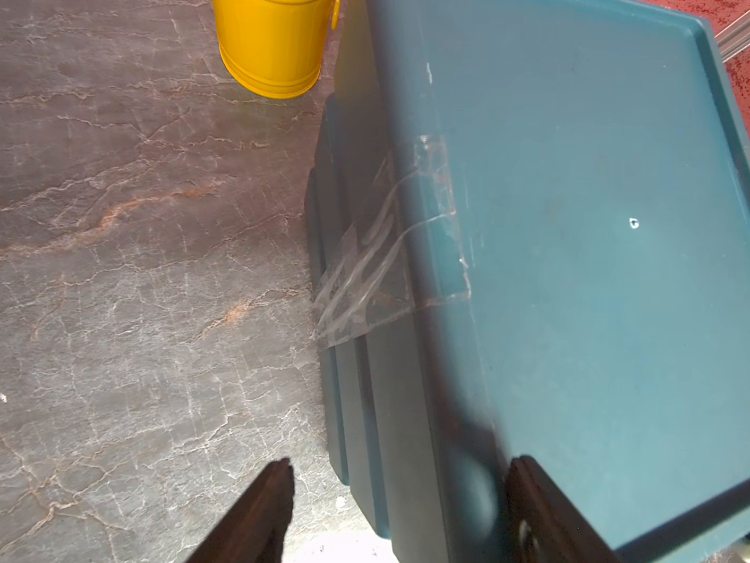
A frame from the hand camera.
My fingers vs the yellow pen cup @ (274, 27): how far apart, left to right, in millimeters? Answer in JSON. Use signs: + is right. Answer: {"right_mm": -93}
